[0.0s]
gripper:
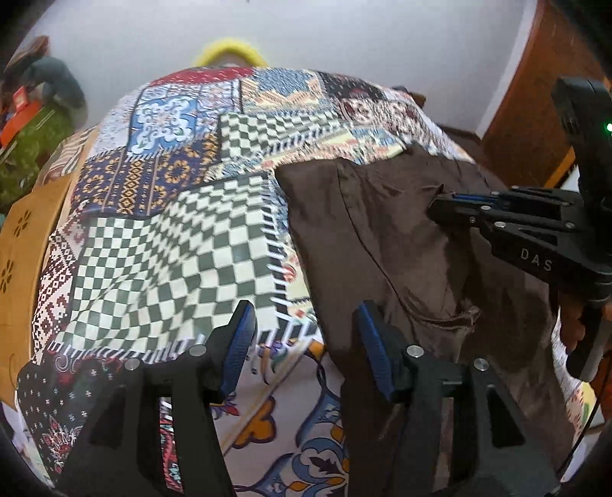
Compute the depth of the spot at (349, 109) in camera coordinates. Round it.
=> 40 cm
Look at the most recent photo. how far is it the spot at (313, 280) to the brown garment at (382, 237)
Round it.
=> 6 cm
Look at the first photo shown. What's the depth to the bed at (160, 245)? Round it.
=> 22 cm
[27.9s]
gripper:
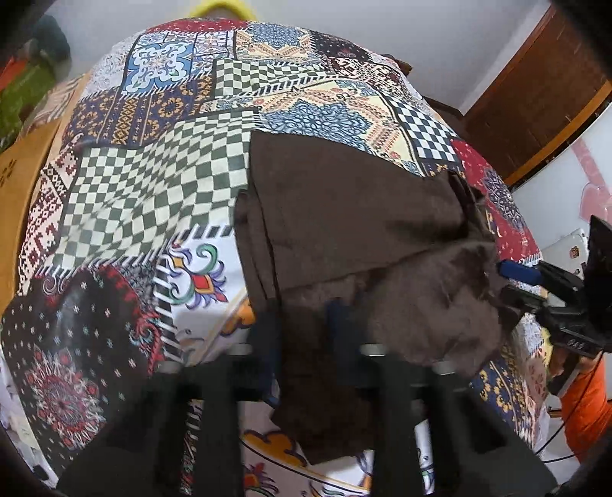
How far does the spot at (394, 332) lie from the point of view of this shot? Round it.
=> 13 cm
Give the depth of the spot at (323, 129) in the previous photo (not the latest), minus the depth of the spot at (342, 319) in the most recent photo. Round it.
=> 19 cm
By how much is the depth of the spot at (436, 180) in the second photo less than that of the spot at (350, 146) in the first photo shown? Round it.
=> 7 cm
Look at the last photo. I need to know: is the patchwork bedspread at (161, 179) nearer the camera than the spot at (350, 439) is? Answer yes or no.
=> no
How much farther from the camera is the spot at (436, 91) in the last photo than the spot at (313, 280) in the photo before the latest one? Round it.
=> 131 cm
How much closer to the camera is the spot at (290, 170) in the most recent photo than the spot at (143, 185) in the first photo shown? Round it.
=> 10 cm
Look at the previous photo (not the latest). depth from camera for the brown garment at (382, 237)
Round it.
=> 16 cm
